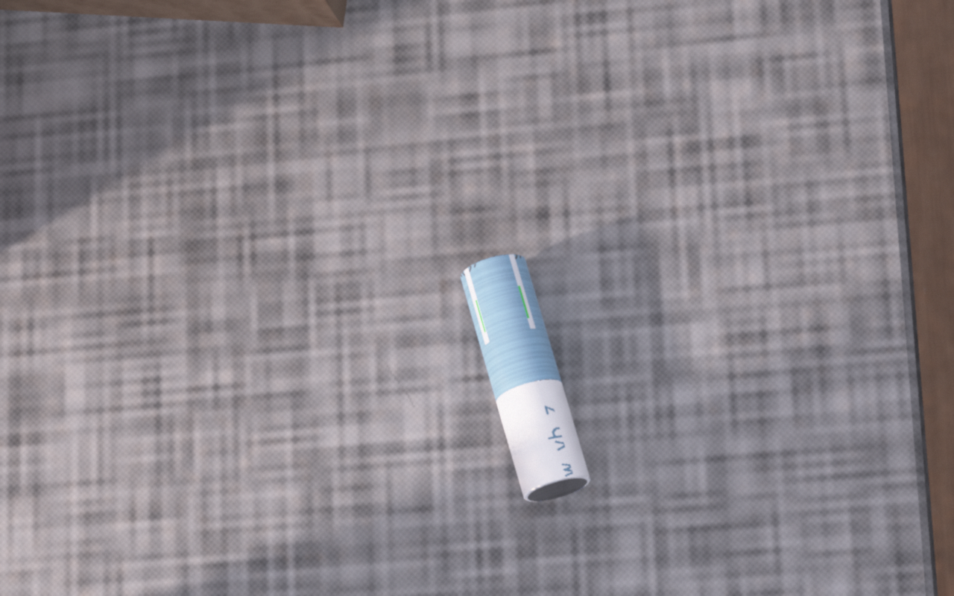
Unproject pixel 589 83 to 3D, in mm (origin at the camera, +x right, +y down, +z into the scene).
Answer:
(31, -60, 872)

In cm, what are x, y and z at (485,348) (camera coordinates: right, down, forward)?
(0.2, 1.3, 84.1)

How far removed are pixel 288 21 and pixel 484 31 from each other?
56mm

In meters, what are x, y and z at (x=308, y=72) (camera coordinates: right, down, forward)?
(-0.048, -0.064, 0.890)

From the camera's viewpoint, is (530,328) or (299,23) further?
(299,23)

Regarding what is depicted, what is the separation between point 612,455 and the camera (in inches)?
33.12

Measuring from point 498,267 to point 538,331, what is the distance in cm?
2.1

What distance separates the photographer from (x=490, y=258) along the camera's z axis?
0.844 metres

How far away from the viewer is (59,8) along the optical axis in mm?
907

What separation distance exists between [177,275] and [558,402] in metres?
0.121

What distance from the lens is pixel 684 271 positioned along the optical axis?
0.852 metres

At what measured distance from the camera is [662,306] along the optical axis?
0.850 m

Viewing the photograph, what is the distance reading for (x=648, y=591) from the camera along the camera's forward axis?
829mm

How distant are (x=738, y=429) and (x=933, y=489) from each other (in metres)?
0.706

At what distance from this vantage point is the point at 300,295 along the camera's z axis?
2.859ft

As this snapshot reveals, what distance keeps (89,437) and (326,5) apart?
137mm

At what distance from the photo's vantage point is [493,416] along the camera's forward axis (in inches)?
33.50

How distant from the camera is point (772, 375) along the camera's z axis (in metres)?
0.839

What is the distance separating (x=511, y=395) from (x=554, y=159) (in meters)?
0.074
